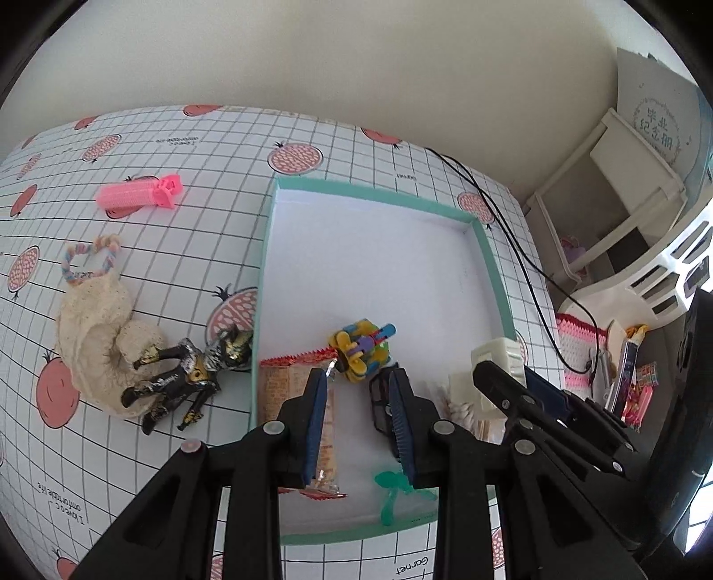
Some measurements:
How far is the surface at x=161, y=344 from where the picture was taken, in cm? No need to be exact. 16 centimetres.
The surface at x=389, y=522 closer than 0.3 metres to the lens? yes
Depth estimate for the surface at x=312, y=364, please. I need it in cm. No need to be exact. 17 centimetres.
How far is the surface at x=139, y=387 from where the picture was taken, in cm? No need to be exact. It's 13 centimetres away.
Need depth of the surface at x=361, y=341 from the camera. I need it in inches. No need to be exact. 7 inches.
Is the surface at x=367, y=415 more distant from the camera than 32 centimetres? no
